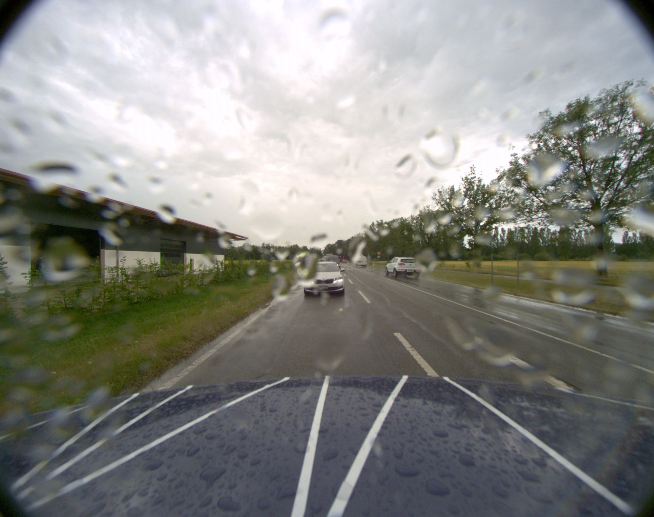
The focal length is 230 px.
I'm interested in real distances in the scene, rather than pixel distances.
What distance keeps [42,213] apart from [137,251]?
9799mm

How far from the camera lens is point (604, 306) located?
827cm

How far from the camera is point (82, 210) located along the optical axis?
72.7 ft

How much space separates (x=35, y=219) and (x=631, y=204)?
41292 mm

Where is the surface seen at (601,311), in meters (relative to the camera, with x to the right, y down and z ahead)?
(8.76, 1.60, 7.37)

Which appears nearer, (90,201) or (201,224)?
(90,201)

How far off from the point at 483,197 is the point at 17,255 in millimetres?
43174

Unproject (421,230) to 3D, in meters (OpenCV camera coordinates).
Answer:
(16.34, -5.40, 40.34)

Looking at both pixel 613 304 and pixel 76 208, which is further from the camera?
pixel 76 208

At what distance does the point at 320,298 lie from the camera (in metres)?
9.63

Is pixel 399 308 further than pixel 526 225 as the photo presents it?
No

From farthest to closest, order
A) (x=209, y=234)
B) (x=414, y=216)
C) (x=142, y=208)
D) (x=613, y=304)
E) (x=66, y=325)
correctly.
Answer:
(x=209, y=234) → (x=414, y=216) → (x=142, y=208) → (x=613, y=304) → (x=66, y=325)

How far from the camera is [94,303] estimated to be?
7.34 m

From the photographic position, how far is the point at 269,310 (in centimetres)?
756

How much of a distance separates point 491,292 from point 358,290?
20.7 ft

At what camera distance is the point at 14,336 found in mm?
5375

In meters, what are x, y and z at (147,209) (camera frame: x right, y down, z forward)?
(-18.66, -5.28, 23.76)

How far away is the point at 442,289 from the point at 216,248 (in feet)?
156

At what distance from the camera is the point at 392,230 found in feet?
203

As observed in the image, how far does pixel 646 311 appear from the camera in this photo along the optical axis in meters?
7.45

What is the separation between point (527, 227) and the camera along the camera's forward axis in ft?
61.4

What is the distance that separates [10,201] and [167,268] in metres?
18.1

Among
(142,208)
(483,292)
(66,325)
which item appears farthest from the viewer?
(142,208)
